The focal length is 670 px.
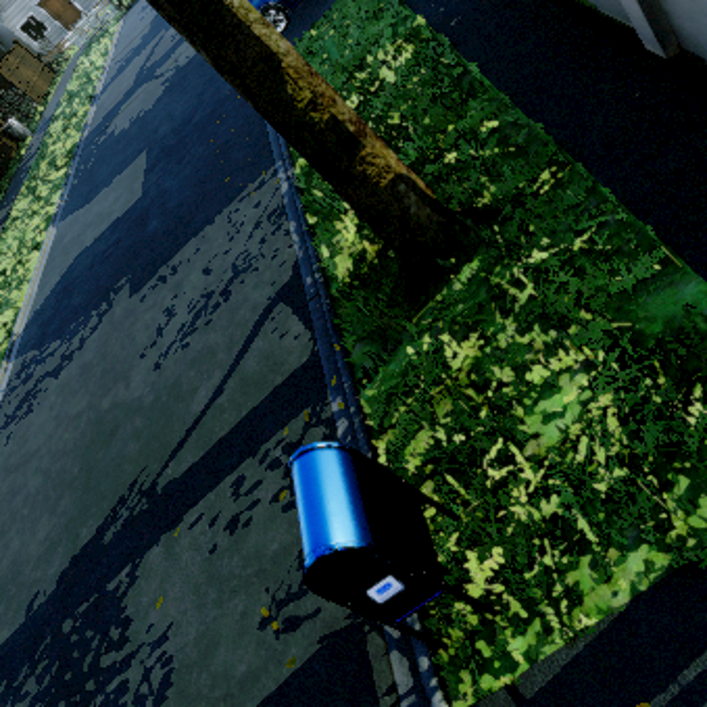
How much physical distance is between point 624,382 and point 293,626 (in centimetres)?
302

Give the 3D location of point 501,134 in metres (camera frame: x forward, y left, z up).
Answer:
(6.46, -1.51, 2.25)

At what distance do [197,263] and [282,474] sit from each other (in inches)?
182

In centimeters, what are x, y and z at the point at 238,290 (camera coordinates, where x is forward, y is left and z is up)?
(864, 146, 86)

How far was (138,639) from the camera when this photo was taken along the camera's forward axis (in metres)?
6.53

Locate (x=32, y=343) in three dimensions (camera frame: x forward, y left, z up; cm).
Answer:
(1286, 597, 31)

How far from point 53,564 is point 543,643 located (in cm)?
608

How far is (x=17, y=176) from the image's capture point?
23554 mm

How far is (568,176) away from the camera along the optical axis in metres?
5.49

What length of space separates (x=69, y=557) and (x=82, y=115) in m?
19.3

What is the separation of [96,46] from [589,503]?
33.1 metres

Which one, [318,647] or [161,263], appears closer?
[318,647]

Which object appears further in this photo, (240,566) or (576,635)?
(240,566)

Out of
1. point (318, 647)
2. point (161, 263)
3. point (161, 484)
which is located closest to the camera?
point (318, 647)

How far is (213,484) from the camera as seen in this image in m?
6.93

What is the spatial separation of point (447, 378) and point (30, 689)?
204 inches

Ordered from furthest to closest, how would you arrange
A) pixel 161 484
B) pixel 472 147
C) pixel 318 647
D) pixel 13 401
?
pixel 13 401 > pixel 161 484 > pixel 472 147 > pixel 318 647

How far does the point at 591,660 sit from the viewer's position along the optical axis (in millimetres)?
3856

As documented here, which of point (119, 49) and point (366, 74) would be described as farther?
point (119, 49)

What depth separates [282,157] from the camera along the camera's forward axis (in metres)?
9.99

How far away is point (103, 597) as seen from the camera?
283 inches

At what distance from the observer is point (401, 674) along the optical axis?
4.66 m

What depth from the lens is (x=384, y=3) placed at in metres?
10.2
